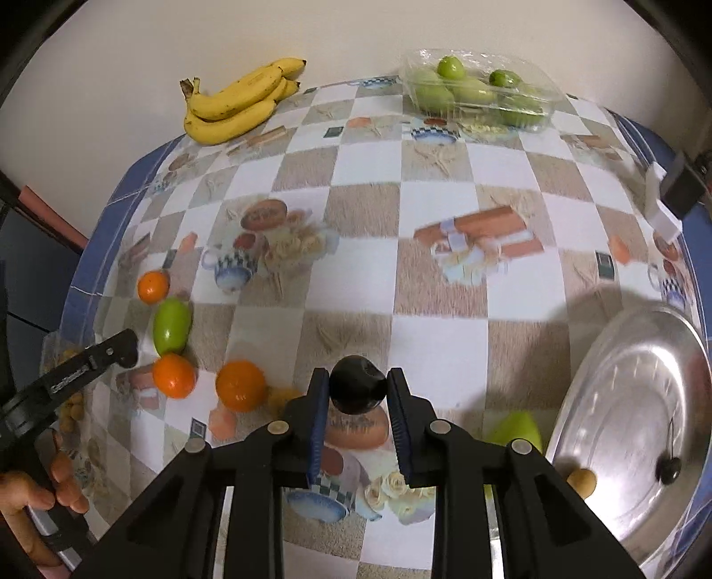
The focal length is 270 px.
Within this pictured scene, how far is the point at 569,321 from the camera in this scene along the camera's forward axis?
0.154 meters

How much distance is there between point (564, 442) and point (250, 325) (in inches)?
10.03

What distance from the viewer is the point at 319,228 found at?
0.227 m

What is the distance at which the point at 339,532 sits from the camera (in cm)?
14.2

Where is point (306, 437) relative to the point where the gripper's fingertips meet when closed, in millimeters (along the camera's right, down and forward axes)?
(-16, 4, -52)

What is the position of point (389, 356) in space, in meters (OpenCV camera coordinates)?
(0.023, 0.033, 0.179)

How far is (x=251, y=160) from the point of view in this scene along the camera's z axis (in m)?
0.292

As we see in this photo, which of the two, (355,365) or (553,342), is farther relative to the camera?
(553,342)

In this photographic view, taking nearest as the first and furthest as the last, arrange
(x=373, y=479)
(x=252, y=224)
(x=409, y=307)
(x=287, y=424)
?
(x=287, y=424), (x=373, y=479), (x=409, y=307), (x=252, y=224)

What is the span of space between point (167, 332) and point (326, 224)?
0.556 feet

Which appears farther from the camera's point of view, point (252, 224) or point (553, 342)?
point (252, 224)

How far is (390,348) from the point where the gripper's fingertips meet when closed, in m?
0.057

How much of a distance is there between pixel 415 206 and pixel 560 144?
212 mm

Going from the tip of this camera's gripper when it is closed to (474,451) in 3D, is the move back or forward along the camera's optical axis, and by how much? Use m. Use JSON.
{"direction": "back", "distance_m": 0.065}

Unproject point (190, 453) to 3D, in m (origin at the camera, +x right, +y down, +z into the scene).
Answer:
(-0.048, 0.044, 0.061)

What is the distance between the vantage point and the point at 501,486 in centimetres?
6.1

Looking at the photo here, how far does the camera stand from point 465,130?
0.769 ft

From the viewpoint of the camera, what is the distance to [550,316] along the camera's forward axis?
0.159m

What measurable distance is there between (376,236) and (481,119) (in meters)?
0.207

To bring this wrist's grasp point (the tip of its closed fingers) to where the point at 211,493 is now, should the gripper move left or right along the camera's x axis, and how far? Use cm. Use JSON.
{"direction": "left", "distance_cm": 4.1}

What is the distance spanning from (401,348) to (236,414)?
0.136m

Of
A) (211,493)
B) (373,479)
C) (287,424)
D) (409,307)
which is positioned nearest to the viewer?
(211,493)

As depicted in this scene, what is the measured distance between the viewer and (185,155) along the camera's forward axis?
36.5 cm

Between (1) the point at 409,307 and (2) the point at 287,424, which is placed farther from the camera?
(1) the point at 409,307

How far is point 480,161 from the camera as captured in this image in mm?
216

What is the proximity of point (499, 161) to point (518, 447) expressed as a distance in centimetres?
25.3

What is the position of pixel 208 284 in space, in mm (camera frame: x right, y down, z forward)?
(-142, -21, 238)
